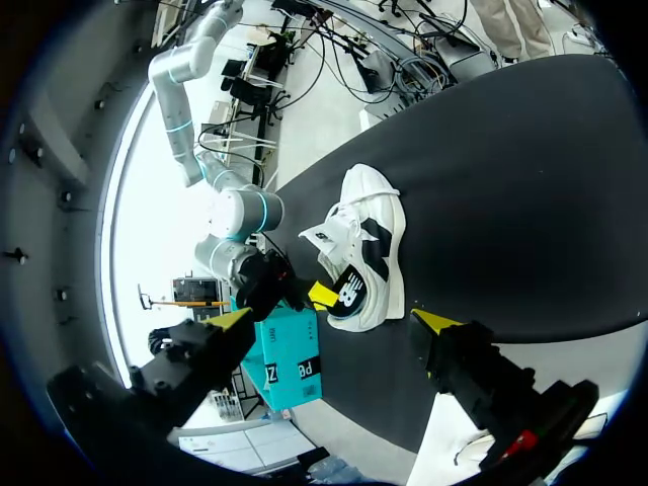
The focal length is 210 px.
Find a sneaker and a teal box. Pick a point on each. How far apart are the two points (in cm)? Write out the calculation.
Sneaker: pixel (358, 237), depth ≈ 32.1 cm
Teal box: pixel (281, 365), depth ≈ 45.7 cm
Offset in the image plane ≈ 35.7 cm
Depth offset = 45.7 − 32.1 = 13.6 cm
Distance = √(offset in the image plane² + depth offset²) = √(35.7² + 13.6²) = 38.2 cm
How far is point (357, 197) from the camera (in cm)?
33.5
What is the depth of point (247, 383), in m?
2.846
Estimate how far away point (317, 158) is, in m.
1.992
